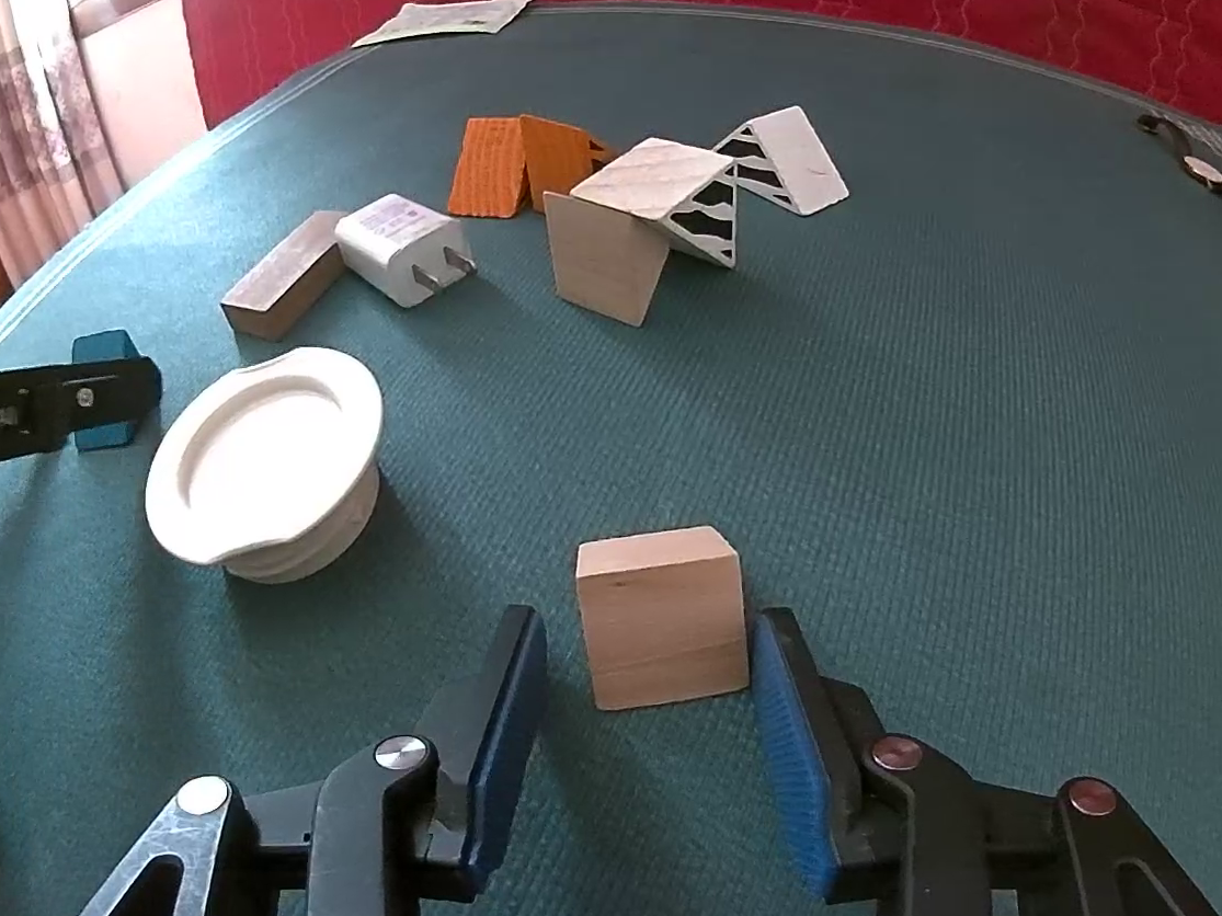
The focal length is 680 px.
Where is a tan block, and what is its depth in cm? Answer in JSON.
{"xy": [608, 249], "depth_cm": 17.3}
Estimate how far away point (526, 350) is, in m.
0.186
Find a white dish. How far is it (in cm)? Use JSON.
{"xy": [263, 446], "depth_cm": 14.2}
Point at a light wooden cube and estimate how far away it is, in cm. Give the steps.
Pixel: (660, 632)
Endpoints: (582, 629), (746, 606)
Apparent span = sqrt((746 - 582)^2 + (629 - 606)^2) = 166 px
Real span ≈ 3.0 cm
Depth = focal length * real span / apparent span = 680 * 3.0 / 166 = 12.3 cm
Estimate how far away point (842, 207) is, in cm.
23.5
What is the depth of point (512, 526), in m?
0.147
